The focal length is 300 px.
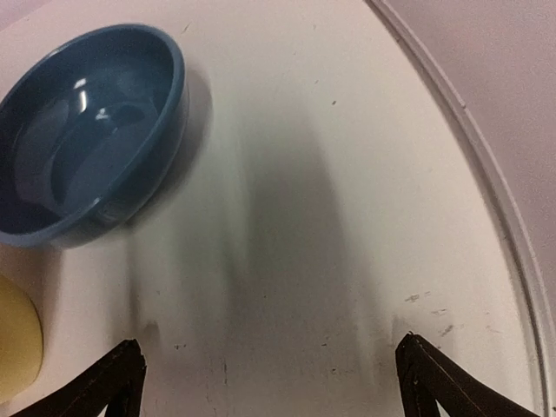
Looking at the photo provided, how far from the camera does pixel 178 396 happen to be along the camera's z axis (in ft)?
0.311

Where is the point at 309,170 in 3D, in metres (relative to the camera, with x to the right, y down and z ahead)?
(0.017, -0.017, 0.129)

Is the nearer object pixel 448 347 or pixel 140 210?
pixel 448 347

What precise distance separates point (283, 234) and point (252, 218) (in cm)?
1.4

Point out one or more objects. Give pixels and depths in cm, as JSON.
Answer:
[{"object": "dark blue small bowl", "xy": [87, 130], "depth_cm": 13.3}]

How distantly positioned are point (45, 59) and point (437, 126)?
21.7 cm

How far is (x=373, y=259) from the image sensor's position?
0.114 m

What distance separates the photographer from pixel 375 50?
16.0 centimetres

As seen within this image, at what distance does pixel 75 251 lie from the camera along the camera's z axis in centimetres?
11.9

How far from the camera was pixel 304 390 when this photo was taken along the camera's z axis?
0.315 ft

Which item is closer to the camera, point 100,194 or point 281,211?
point 100,194

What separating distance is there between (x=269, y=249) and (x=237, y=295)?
0.022 m

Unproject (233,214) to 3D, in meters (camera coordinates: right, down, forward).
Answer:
(-0.016, 0.002, 0.123)

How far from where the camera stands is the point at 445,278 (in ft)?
0.357

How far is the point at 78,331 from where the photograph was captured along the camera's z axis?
0.104 meters

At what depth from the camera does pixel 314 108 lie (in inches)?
5.61

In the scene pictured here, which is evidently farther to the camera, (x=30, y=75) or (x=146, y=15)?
(x=146, y=15)

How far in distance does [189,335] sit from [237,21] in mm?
191
